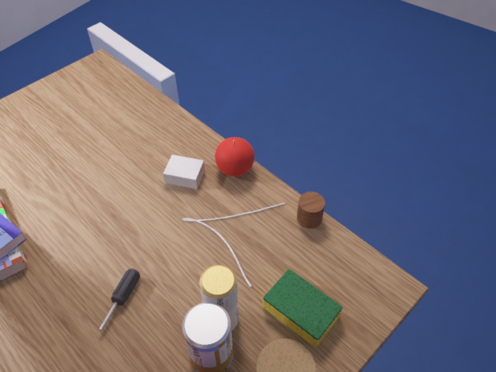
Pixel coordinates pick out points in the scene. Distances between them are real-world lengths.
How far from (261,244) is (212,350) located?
267 mm

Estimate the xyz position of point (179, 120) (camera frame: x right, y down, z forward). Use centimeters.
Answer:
(-15.5, -14.8, 107.7)

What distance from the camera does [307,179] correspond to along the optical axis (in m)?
2.202

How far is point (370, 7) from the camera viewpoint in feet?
10.268

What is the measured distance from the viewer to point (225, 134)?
238.9 cm

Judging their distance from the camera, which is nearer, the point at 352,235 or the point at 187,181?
the point at 352,235

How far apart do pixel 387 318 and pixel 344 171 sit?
149.6 cm

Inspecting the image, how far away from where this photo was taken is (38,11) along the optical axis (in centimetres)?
292.0

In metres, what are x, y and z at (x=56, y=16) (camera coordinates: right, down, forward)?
(-1.222, -1.078, 3.040)

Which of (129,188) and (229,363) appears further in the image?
(129,188)

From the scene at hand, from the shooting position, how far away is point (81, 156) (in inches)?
39.73

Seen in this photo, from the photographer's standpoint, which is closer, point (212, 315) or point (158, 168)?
point (212, 315)

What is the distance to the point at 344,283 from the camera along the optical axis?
81.9cm

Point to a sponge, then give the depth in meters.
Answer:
(302,307), 0.753 meters

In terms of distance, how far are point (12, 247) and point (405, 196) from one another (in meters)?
1.719

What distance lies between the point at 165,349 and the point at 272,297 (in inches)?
7.33

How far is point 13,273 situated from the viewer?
832mm

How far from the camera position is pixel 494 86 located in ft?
8.588
